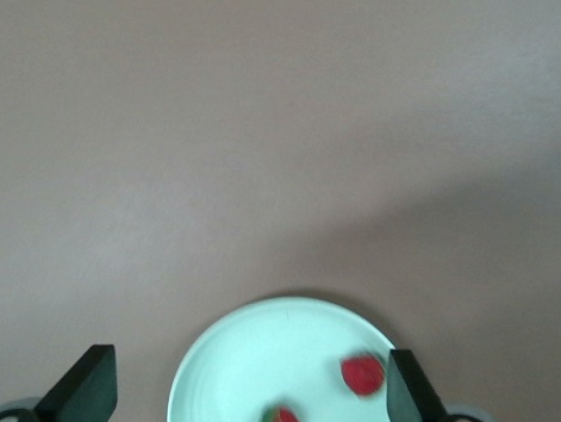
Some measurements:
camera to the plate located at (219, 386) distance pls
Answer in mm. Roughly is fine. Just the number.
380
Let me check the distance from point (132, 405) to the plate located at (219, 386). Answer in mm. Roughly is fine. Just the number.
78
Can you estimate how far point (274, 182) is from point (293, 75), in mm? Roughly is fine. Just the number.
88
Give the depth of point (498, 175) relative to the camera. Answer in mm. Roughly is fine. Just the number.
369
